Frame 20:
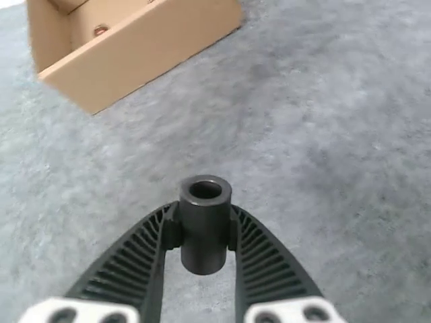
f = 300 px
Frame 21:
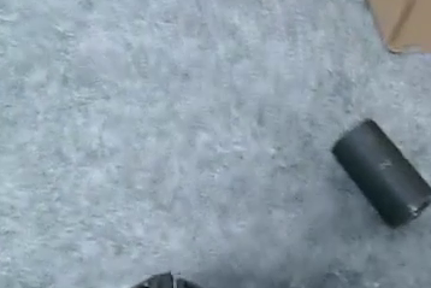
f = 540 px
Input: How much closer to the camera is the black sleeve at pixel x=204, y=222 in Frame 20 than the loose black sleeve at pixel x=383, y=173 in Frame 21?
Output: 6.8 cm
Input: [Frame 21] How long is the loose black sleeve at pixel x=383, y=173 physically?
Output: approx. 3.6 cm
